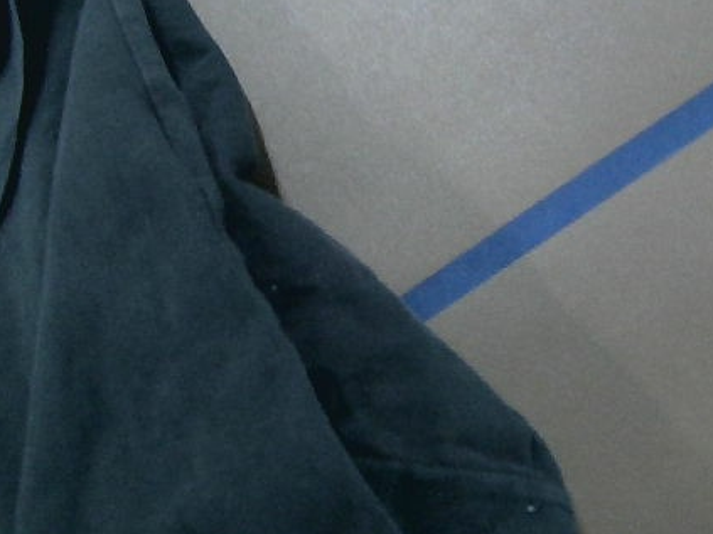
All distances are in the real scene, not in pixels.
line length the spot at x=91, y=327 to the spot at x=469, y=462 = 0.103 m
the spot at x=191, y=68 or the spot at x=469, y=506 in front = the spot at x=469, y=506
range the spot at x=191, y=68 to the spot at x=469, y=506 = 0.141 m
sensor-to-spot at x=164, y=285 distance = 0.202 m
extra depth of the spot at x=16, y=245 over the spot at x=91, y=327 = 0.033 m
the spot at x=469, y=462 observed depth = 0.184 m
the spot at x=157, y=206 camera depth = 0.207 m
